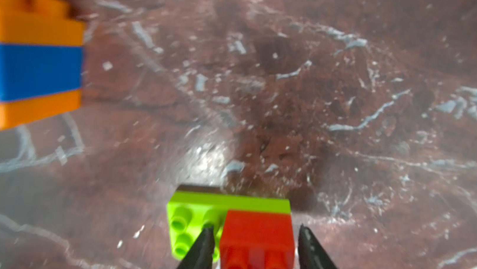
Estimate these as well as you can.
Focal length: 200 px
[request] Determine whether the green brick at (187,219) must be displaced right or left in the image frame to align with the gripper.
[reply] Right.
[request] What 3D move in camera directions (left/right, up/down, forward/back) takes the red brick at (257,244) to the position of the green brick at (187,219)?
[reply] Left: 35 millimeters, then up: 1 millimeter, then forward: 19 millimeters.
